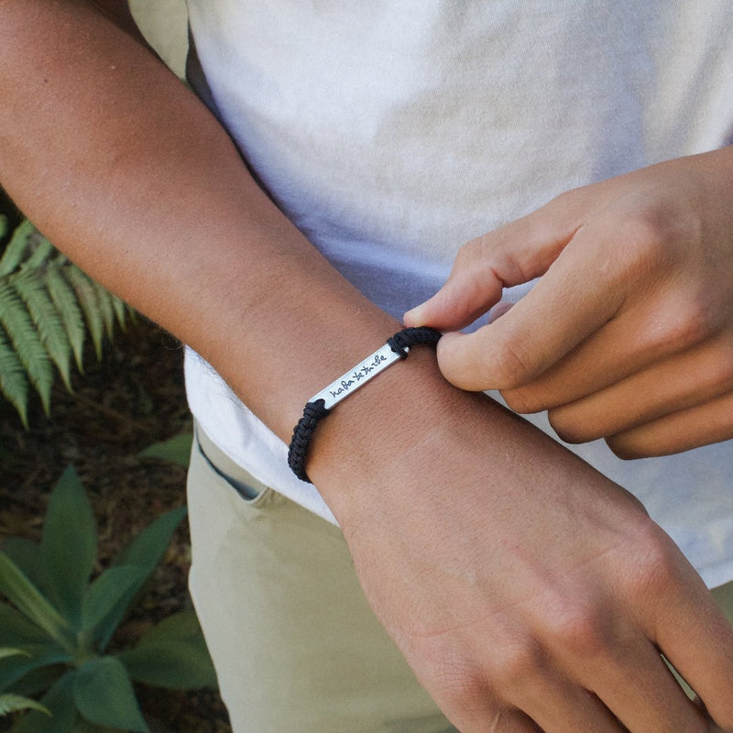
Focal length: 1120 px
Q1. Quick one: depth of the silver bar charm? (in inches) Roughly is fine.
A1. Roughly 15 in from the viewpoint.

